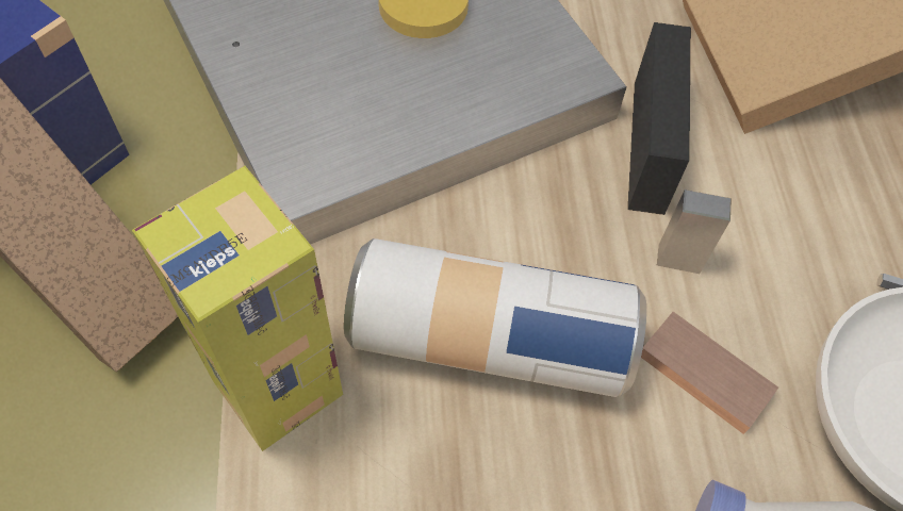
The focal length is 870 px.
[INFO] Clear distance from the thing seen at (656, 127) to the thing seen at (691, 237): 0.02 m
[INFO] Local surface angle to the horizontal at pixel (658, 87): 1°
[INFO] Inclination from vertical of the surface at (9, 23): 90°
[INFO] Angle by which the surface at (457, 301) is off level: 18°
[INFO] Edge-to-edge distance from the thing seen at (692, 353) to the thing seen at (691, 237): 0.03 m
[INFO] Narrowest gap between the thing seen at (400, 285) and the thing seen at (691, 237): 0.04 m
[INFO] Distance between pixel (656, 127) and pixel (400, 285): 0.16 m
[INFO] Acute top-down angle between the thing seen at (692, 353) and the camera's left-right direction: 41°
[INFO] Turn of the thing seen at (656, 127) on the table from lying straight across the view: 82°
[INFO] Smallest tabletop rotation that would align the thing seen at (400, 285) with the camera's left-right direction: 10°
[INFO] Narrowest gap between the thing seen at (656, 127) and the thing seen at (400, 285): 0.06 m
